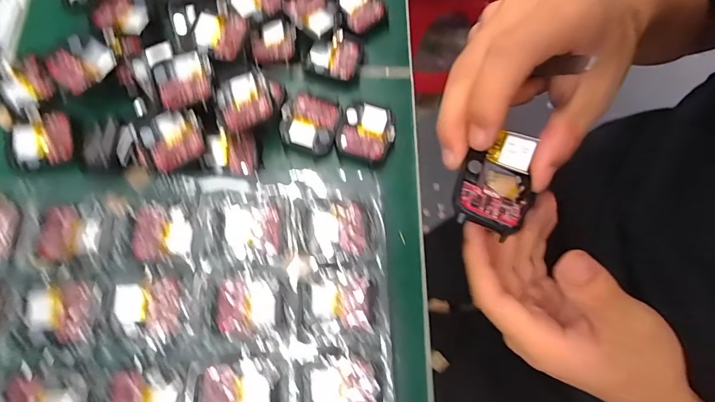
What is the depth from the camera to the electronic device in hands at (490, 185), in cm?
19.1
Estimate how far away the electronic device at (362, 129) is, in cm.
26.7
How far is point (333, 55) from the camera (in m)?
0.28
